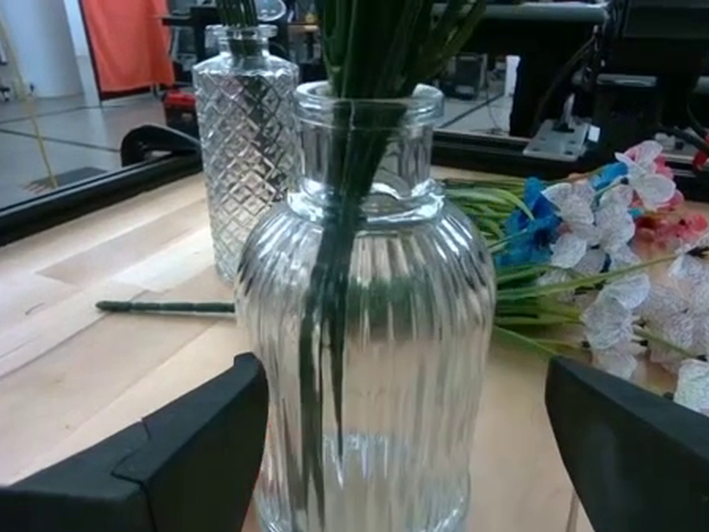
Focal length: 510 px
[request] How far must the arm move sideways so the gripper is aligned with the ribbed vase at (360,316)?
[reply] Around 0.4 in left.
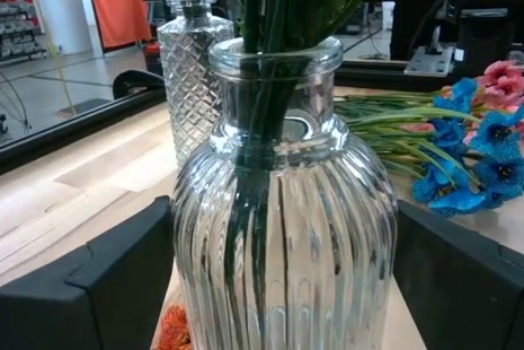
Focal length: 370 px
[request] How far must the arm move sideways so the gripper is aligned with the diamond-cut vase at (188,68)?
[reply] Around 2.0 in left.
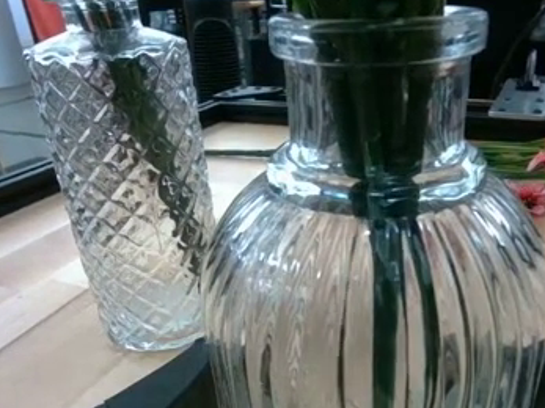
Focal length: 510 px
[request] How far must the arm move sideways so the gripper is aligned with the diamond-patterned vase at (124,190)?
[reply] Around 3.2 in left.
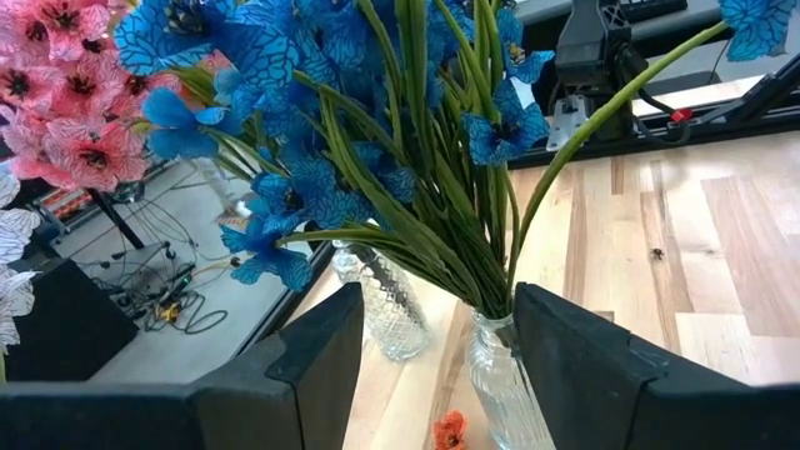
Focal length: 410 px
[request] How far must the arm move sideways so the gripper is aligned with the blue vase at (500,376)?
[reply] Around 1.8 in right.
